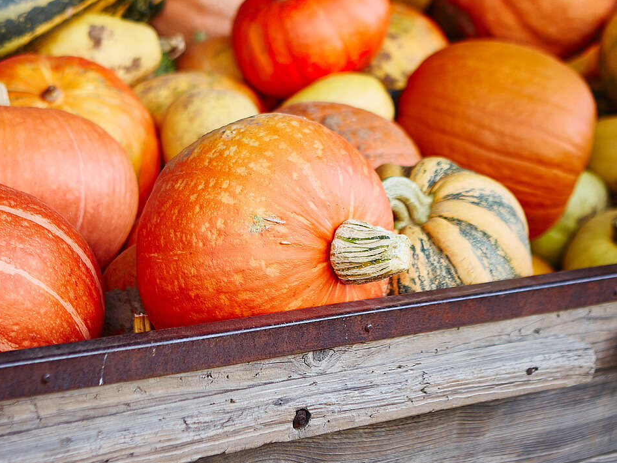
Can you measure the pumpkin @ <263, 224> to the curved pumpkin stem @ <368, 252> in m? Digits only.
0.068
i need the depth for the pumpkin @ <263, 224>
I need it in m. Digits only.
0.607
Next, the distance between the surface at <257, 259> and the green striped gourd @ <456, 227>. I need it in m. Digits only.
0.198
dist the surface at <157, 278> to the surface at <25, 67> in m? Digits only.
0.291
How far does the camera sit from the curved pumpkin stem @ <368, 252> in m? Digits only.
0.601
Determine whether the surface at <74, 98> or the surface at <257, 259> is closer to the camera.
surface at <257, 259>
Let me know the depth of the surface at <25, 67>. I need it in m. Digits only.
0.837
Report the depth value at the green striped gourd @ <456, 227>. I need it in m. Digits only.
0.731
